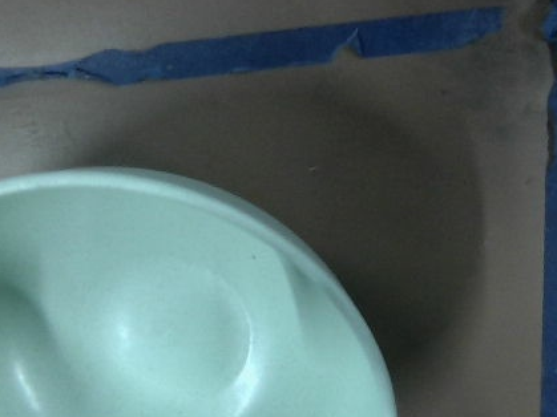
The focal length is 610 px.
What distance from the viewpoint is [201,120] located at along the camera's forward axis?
17.7 centimetres

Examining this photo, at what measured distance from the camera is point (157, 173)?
0.581ft

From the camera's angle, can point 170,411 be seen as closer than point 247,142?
No

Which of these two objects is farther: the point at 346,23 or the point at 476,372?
the point at 476,372

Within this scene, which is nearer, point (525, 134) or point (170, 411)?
point (525, 134)

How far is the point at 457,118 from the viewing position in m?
0.17

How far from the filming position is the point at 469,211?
0.18 meters

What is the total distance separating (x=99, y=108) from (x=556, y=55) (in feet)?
0.42

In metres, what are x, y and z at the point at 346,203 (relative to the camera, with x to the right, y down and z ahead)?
(0.020, -0.001, 0.182)

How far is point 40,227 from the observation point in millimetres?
171

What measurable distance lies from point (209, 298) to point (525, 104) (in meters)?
0.11

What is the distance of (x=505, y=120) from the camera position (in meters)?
0.17

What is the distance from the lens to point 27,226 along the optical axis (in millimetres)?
169

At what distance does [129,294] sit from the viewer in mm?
193

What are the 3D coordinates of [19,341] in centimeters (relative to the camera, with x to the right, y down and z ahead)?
(-8.0, 4.1, 19.5)

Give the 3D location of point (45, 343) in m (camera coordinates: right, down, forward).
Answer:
(-0.073, 0.043, 0.199)

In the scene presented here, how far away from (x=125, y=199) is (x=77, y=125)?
0.099ft

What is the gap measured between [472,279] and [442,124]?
50 mm

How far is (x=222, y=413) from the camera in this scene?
0.20m

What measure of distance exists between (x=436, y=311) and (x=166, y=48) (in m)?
0.11

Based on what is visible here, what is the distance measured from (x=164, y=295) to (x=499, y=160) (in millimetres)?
109
